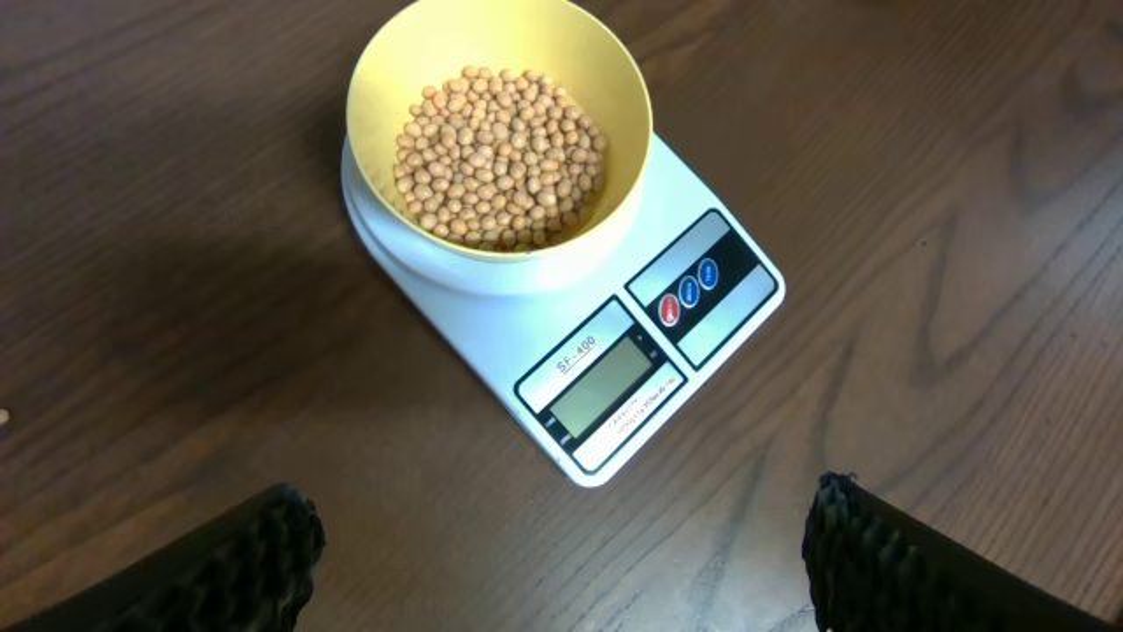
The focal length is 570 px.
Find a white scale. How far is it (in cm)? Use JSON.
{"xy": [593, 350], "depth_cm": 26.9}
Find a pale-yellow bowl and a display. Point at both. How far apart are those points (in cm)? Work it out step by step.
Pale-yellow bowl: at (539, 35), depth ≈ 25.4 cm
Display: at (602, 385), depth ≈ 26.8 cm
Difference in the image plane ≈ 16.0 cm
Depth difference = 26.8 − 25.4 = 1.4 cm
Total distance = √(difference in the image plane² + depth difference²) = √(16.0² + 1.4²) = 16.1 cm
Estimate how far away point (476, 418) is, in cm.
27.4
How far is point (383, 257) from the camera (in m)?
0.26
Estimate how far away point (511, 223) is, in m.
0.25
